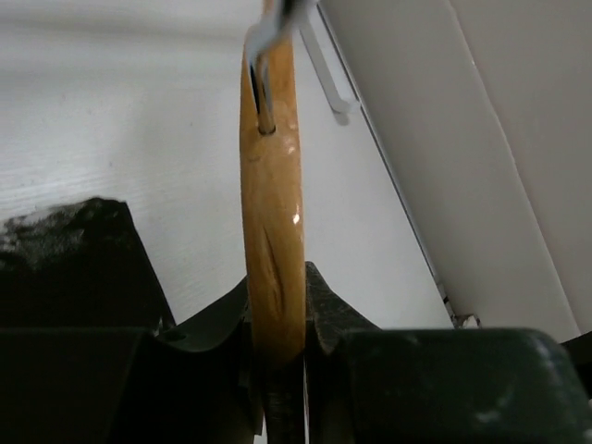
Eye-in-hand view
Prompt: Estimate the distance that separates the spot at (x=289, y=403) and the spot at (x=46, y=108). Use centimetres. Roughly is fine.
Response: Approx. 28 centimetres.

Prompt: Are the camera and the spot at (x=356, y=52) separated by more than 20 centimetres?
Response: Yes.

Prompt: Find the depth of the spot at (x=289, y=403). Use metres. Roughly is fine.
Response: Approx. 0.08 metres.

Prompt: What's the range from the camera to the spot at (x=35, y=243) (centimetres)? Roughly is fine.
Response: Approx. 20 centimetres.

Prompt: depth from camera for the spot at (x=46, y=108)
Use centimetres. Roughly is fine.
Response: Approx. 26 centimetres.

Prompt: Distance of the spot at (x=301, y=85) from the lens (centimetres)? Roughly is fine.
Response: Approx. 46 centimetres.

